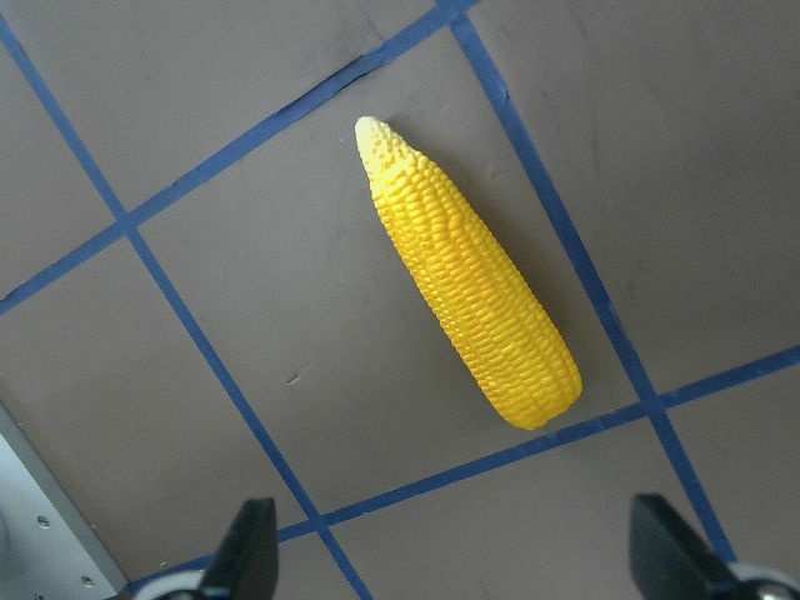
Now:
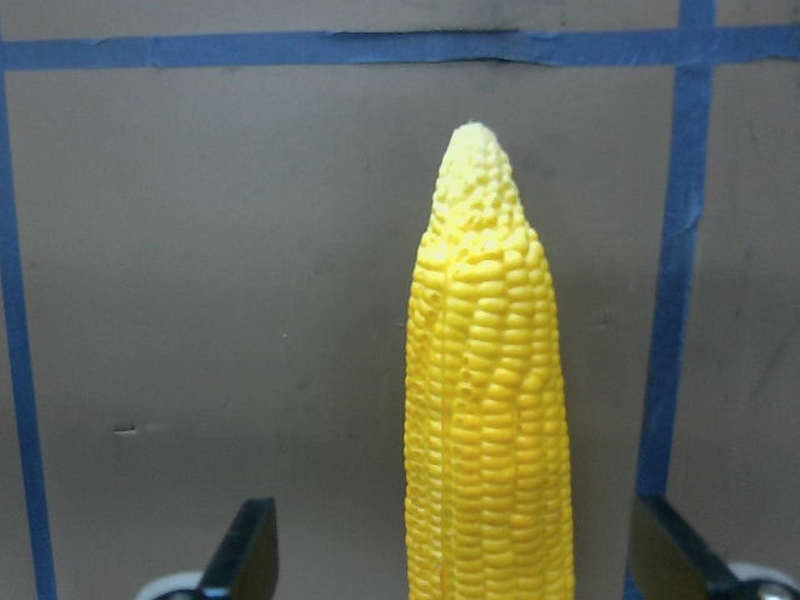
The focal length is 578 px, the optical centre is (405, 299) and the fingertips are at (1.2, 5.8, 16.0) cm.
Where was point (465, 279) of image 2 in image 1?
[393, 193]
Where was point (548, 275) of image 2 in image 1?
[437, 169]
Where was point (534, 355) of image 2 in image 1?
[448, 210]
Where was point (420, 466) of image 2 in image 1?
[430, 297]
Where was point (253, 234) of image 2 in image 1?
[293, 236]
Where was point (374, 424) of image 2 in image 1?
[411, 300]
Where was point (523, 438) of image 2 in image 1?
[464, 252]
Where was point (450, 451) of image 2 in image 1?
[434, 279]
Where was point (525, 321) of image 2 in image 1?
[433, 197]
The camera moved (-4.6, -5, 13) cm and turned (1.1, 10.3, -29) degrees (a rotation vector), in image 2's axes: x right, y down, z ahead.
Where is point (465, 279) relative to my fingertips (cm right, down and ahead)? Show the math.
Match in image 1: (393, 193)
Lens distortion: small
Corrected for the turn = (393, 193) rotated by (-1.1, -10.3, 29) degrees = (343, 184)
Disparity in x = 343 - 465 = -122 px
Pixels from centre = 343 - 405 = -62 px
Depth = (focal length * move right - pixels from centre * move ahead) / disparity = (578 * (-4.6) - (-62) * 13) / (-122) = (-2658.8 - (-806)) / (-122) = -1852.8 / (-122) = 15.2 cm
Right of the camera = (x - centre x) * depth / focal length = (465 - 405) * 15.2 / 578 = 1.6 cm
Down from the camera = (y - centre y) * depth / focal length = (279 - 299) * 15.2 / 578 = -0.5 cm
From the fingertips = (right, down, depth) - fingertips = (1.6, -0.5, 15.2) - (1.2, 5.8, 16.0) = (0.4, -6.3, -0.8) cm
Between the fingers? no
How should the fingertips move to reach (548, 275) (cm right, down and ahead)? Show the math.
Match in image 1: (437, 169)
Lens distortion: small
Corrected for the turn = (437, 169) rotated by (-1.1, -10.3, 29) degrees = (393, 186)
Disparity in x = 393 - 548 = -155 px
Pixels from centre = 393 - 405 = -12 px
Depth = (focal length * move right - pixels from centre * move ahead) / disparity = (578 * (-4.6) - (-12) * 13) / (-155) = (-2658.8 - (-156)) / (-155) = -2502.8 / (-155) = 16.1 cm
Right of the camera = (x - centre x) * depth / focal length = (548 - 405) * 16.1 / 578 = 4.0 cm
Down from the camera = (y - centre y) * depth / focal length = (275 - 299) * 16.1 / 578 = -0.7 cm
From the fingertips = (right, down, depth) - fingertips = (4.0, -0.7, 16.1) - (1.2, 5.8, 16.0) = (2.8, -6.5, 0.1) cm
Between the fingers? no
